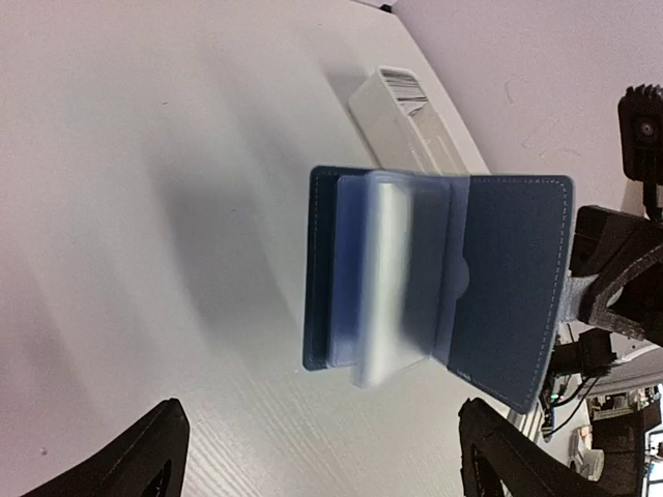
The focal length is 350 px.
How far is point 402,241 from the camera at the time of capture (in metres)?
0.136

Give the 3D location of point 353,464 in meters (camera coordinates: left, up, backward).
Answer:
(-0.025, -0.176, -0.243)

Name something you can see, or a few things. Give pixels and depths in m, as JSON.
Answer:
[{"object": "pale pocket pages", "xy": [388, 280], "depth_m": 0.136}]

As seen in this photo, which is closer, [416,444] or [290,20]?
[416,444]

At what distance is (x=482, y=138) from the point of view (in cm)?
67.2

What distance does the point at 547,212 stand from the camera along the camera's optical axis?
0.355ft

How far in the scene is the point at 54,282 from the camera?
0.515ft

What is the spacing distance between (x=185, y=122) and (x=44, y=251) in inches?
5.52

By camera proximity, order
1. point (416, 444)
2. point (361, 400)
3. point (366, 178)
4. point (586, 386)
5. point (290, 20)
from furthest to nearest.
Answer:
point (586, 386) → point (290, 20) → point (416, 444) → point (361, 400) → point (366, 178)

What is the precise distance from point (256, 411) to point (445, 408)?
22.8cm

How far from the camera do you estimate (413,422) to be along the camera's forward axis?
0.984 ft

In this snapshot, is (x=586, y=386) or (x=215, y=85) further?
(x=586, y=386)

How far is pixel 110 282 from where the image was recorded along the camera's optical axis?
179 millimetres

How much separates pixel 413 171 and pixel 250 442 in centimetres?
29.8

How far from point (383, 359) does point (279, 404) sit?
0.114 metres

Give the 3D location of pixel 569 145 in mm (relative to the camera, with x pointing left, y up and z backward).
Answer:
(-486, 192, -559)

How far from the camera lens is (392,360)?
147 mm

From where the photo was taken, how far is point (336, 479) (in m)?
0.229
